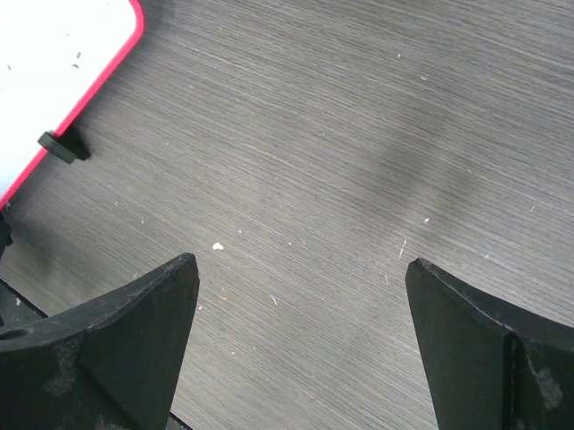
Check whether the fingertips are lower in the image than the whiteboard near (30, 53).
Yes.
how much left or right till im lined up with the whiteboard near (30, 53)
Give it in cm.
19.8 centimeters to the left to line up with the whiteboard near (30, 53).
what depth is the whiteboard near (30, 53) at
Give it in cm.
The depth is 27.7 centimeters.
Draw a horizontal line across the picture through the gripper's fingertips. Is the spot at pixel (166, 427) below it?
Yes.
